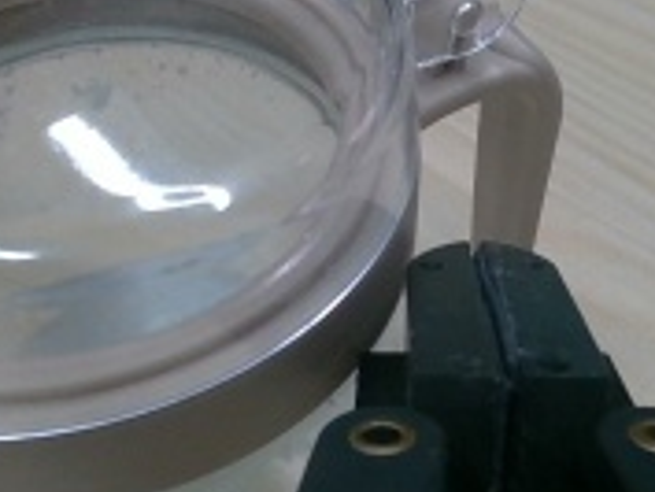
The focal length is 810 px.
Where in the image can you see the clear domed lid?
(16, 138)

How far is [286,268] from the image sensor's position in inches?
3.39

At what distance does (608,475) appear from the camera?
6.6 centimetres

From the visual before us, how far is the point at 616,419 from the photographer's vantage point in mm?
71

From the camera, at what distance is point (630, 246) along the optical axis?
202 mm

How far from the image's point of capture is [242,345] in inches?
3.31

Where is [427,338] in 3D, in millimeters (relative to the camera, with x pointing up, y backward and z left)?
(-9, -82, -10)

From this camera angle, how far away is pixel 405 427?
2.80 inches

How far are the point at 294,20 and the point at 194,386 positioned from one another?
4.3 cm

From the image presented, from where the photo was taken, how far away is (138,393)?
8.2cm

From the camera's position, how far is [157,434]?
0.272ft

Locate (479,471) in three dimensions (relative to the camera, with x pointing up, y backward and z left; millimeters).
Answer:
(-22, -76, -15)
